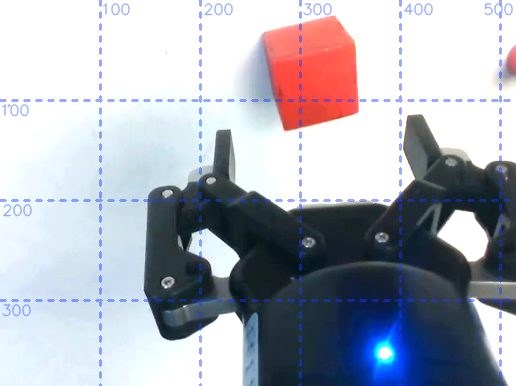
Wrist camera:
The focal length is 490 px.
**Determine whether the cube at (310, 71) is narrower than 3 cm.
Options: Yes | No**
No

